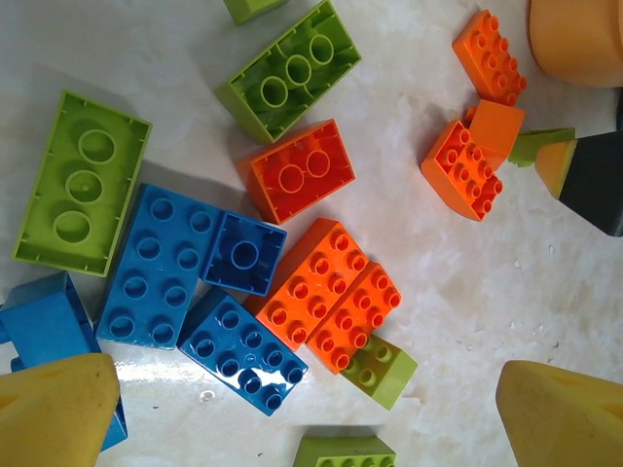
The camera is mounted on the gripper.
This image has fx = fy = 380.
Which way would a fan aimed from the lime green lego at column 90, row 165 at the orange brick at column 316, row 271 push the air, left or right as seen by the camera?
1. right
2. left
Answer:
1
After an up-down flip of the picture, where would the lime green brick at column 382, row 369 sit relative to the lime green lego at column 90, row 165: right or left?
1. left
2. right
Answer:
2
If a sensor reports each object's distance from the lens in meters, which reading would be lower, the lime green lego at column 90, row 165 or the lime green brick at column 382, row 369?
1. the lime green lego
2. the lime green brick
Answer:
1
